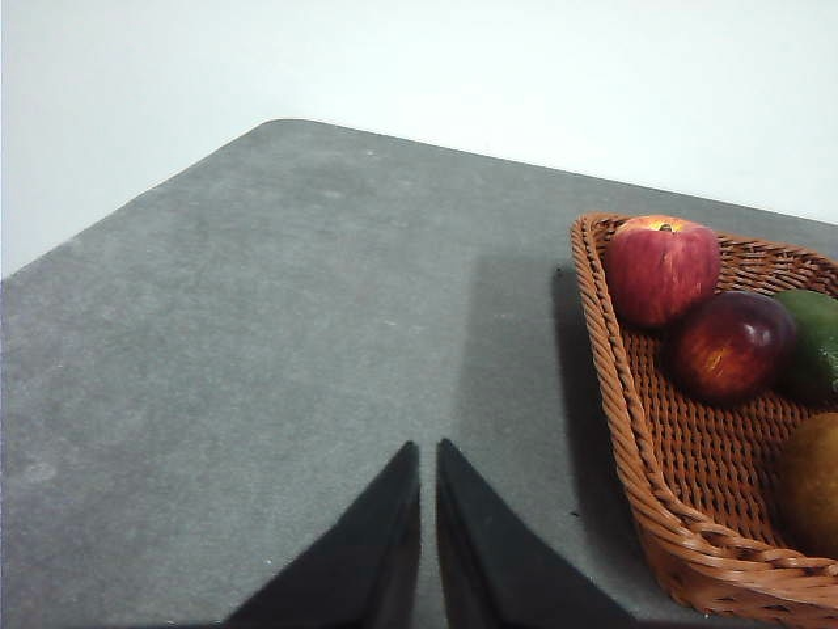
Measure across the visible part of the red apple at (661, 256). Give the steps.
Physical span: about 7.1 cm
Opposite edges: (658, 215), (667, 323)
Span in the image = sqrt((667 - 658)^2 + (323 - 215)^2) = 108 px
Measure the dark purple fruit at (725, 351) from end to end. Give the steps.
Physical span: about 6.8 cm
Opposite edges: (683, 387), (782, 305)
Span in the image = sqrt((782 - 683)^2 + (387 - 305)^2) = 129 px
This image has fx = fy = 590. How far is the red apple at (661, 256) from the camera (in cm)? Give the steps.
Depth = focal length * physical span / span in the image = 590 * 7.1 / 108 = 38.8 cm
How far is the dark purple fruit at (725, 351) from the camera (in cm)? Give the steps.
Depth = focal length * physical span / span in the image = 590 * 6.8 / 129 = 31.1 cm
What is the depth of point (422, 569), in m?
0.24
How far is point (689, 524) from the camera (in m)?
0.20
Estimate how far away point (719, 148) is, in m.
0.68
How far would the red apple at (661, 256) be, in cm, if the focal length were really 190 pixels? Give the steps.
Depth = focal length * physical span / span in the image = 190 * 7.1 / 108 = 12.5 cm
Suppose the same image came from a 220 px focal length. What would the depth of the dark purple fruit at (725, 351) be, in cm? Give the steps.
Depth = focal length * physical span / span in the image = 220 * 6.8 / 129 = 11.6 cm
